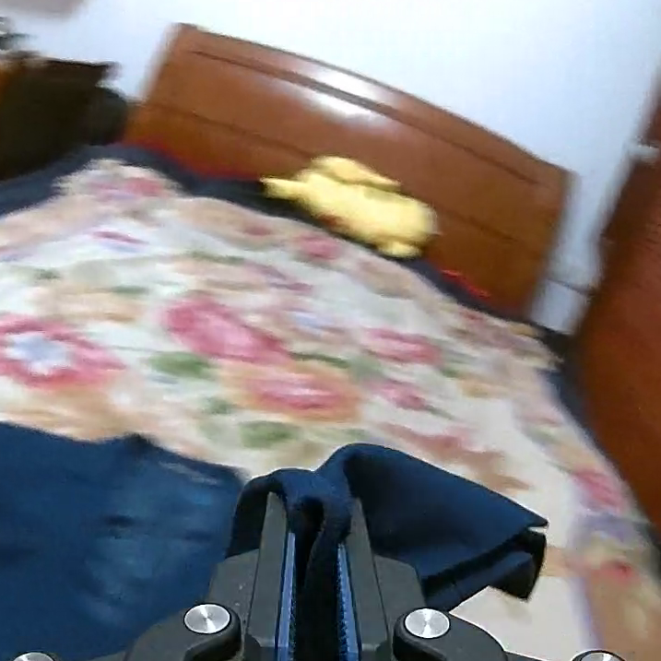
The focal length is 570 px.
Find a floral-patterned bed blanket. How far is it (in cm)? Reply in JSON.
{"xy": [220, 331], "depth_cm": 95.2}
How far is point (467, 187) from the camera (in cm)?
171.8
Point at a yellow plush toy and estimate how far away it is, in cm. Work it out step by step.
Pixel: (337, 190)
Endpoints: (300, 171), (429, 238)
Size in pixels = sqrt((429 - 300)^2 + (238 - 171)^2) = 145 px
Actual size ≈ 42.1 cm
Depth = focal length * actual size / size in pixels = 570 * 42.1 / 145 = 165.5 cm
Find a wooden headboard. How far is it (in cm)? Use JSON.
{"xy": [235, 106], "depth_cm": 170.9}
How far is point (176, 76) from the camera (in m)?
1.704
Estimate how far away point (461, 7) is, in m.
1.575
